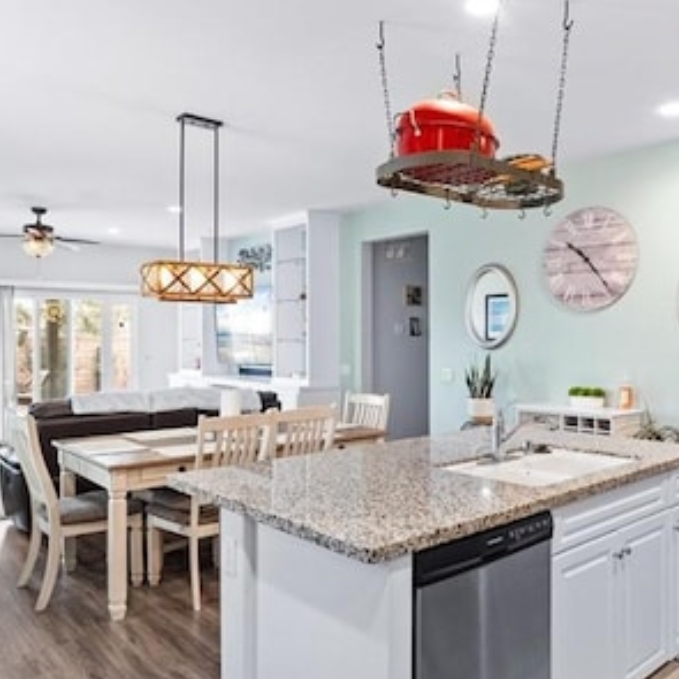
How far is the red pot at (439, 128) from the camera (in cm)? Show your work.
Edges: (393, 138), (499, 140)
True size ≈ 31.4 cm
Apparent size = sqrt((499 - 393)^2 + (140 - 138)^2) = 106 px
Focal length ≈ 690 px
Depth = focal length * true size / apparent size = 690 * 31.4 / 106 = 204.4 cm
